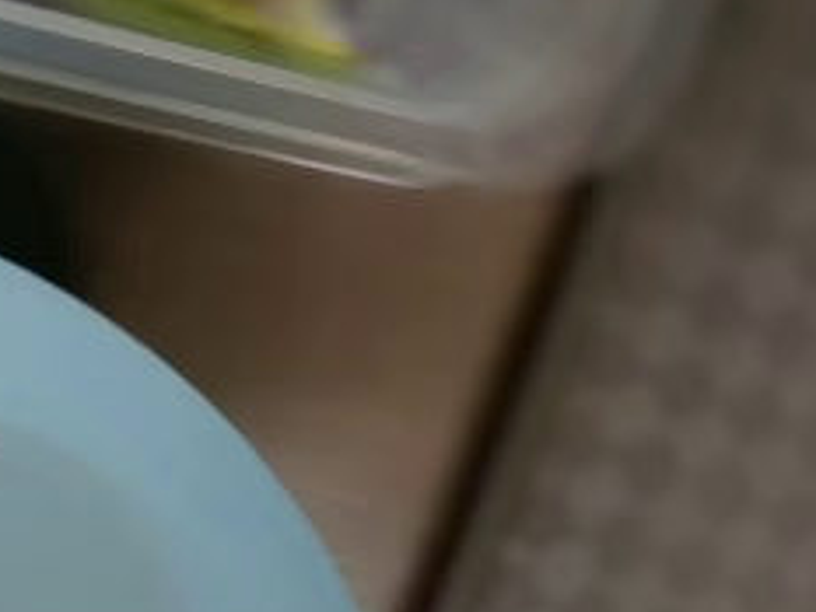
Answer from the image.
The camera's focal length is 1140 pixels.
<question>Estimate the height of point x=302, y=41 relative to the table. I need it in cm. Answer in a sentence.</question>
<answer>Measured up from the table, point x=302, y=41 is at 0.0 centimeters.</answer>
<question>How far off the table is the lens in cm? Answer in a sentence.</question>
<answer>The camera is 22.0 centimeters above the table.</answer>
